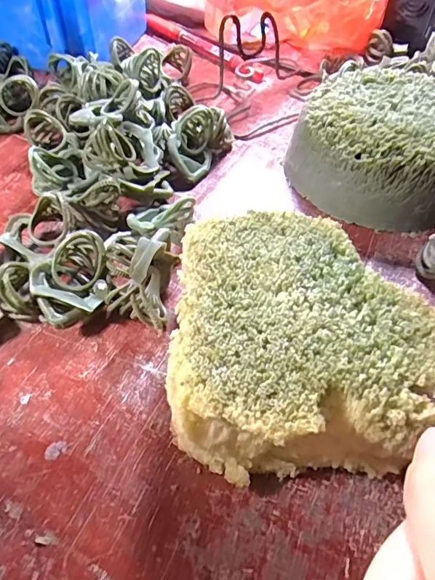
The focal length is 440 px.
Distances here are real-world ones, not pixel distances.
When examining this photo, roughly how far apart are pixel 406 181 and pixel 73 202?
17.4cm

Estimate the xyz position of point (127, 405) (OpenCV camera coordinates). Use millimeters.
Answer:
(-37, 47, 180)

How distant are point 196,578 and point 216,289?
3.81 inches

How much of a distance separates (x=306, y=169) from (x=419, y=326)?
0.129 metres

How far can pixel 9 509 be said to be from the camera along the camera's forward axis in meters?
0.155

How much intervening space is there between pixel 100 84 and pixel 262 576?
0.907 ft

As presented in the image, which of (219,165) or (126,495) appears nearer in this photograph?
(126,495)

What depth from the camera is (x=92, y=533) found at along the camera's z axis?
15.0 centimetres

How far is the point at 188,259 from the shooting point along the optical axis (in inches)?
6.96

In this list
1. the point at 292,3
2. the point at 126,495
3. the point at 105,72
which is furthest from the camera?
the point at 292,3

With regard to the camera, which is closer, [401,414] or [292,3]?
[401,414]

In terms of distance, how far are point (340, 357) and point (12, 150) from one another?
25.2 centimetres

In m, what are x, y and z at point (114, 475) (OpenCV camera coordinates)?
(-0.038, 0.069, 0.163)

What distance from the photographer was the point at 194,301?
162mm

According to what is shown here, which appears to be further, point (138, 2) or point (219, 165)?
point (138, 2)

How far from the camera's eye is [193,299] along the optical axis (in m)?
0.163

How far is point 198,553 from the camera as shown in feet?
0.484

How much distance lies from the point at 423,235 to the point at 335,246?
9.3cm

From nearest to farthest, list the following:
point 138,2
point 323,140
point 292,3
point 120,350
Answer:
point 120,350 → point 323,140 → point 292,3 → point 138,2

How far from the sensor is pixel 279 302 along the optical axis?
162mm

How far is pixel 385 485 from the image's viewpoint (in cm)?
16.2

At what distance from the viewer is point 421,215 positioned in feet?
0.787

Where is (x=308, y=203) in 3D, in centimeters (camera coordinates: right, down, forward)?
(5.4, -5.2, 26.1)
